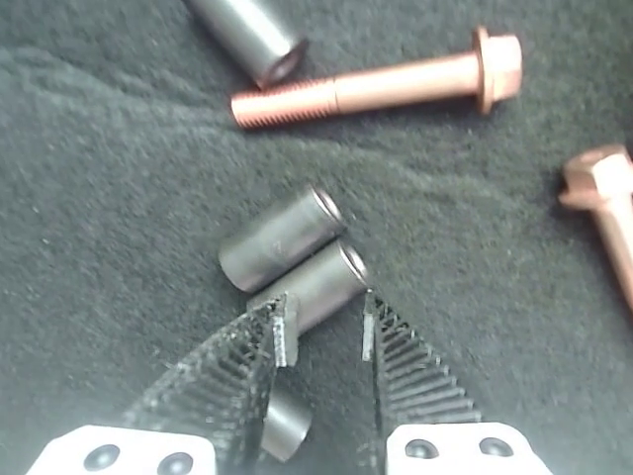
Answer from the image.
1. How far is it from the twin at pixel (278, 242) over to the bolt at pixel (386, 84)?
approx. 2.2 in
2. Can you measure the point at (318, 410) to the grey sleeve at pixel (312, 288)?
approx. 2.0 in
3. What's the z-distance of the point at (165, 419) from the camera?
approx. 3.3 in
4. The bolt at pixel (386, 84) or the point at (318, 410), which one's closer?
the bolt at pixel (386, 84)
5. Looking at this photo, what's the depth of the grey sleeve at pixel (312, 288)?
approx. 5.5 in
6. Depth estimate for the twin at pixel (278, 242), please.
approx. 5.5 in
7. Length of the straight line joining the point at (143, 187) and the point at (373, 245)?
approx. 3.1 in
